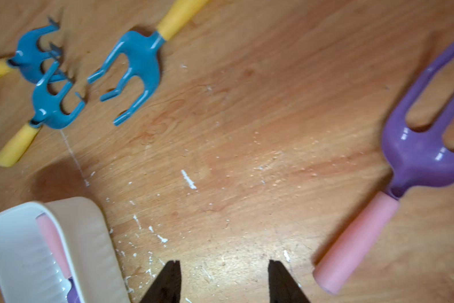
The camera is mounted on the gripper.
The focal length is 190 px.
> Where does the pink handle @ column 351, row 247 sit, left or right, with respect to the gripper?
Right, as far as I can tell.
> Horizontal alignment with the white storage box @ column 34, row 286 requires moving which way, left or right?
It's left for the white storage box.
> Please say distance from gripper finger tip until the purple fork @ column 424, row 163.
roughly 191 mm
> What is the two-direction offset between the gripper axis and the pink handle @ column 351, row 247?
The gripper should go 113 mm right and 56 mm down.
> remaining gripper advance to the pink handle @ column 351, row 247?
66 mm along the approach axis.
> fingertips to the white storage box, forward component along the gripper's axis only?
Around 126 mm to go.
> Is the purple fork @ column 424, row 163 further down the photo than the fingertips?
No.
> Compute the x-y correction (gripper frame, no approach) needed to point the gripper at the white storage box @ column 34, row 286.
Shift 309 mm left and 209 mm down.
